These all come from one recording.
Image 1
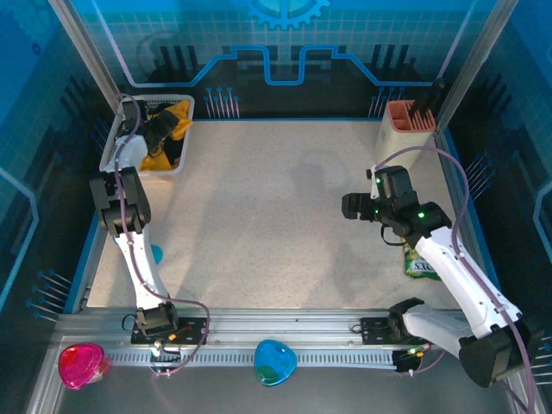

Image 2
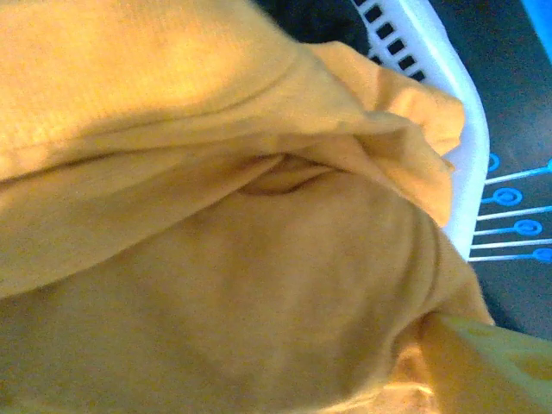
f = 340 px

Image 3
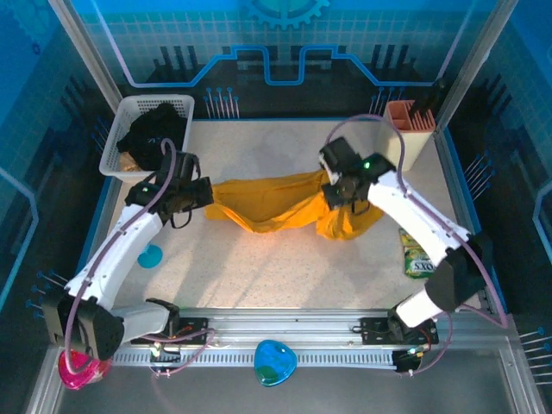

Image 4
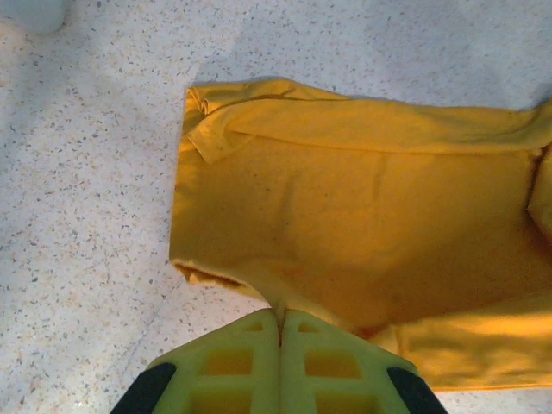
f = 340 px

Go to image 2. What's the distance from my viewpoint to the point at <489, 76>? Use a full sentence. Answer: The camera sees the point at <489, 76> at a depth of 18.2 centimetres.
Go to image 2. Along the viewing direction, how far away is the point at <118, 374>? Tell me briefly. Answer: The scene depth at the point at <118, 374> is 6.1 centimetres.
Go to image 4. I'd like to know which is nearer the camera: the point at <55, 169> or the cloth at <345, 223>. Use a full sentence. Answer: Between the cloth at <345, 223> and the point at <55, 169>, the nearer to the camera turns out to be the point at <55, 169>.
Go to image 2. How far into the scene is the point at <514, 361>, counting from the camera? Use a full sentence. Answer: The point at <514, 361> has a depth from the camera of 6.8 centimetres.
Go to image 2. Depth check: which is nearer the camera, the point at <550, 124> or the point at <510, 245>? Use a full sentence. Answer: Of the point at <550, 124> and the point at <510, 245>, the camera is closer to the point at <550, 124>.
